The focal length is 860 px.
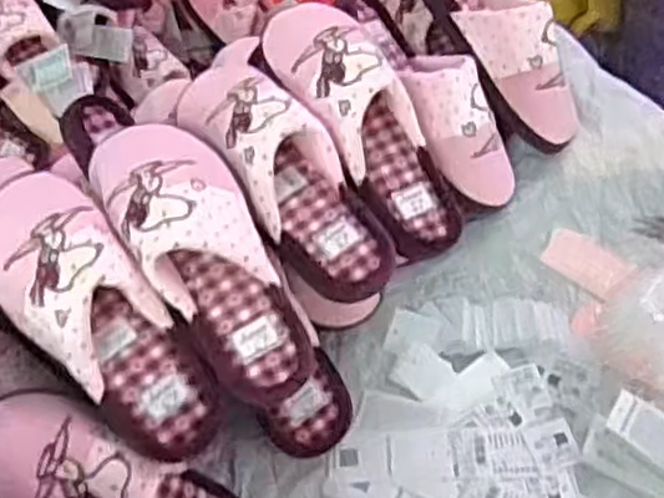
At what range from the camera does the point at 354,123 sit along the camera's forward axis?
676 millimetres

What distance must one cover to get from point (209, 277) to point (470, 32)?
0.36m

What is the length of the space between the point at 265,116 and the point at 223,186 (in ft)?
0.22

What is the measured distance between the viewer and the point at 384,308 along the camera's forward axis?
79.2cm

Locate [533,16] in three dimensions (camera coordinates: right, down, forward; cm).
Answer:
(18.2, -21.0, 78.3)

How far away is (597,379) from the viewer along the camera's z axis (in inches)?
29.37

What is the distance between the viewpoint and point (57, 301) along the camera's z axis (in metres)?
0.58

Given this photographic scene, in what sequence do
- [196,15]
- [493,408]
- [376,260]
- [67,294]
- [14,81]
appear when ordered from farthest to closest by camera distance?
[196,15], [14,81], [493,408], [376,260], [67,294]

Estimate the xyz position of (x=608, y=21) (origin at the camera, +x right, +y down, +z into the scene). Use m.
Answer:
(0.405, -0.334, 1.277)

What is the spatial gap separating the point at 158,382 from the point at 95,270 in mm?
99

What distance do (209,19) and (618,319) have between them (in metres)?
0.84

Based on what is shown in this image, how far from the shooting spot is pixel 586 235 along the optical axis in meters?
0.81

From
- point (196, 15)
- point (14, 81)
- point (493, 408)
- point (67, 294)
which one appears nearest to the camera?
point (67, 294)

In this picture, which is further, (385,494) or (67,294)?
(385,494)

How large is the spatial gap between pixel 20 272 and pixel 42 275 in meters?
0.02

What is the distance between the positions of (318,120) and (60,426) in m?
0.30

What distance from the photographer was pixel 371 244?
67.7 cm

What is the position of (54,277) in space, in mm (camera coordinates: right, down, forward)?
(-193, 19, 585)

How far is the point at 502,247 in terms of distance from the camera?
2.681 feet

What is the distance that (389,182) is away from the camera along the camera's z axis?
710mm

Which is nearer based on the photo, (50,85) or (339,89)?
(339,89)

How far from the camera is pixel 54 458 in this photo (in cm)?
59.6

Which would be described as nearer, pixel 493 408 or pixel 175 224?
pixel 175 224
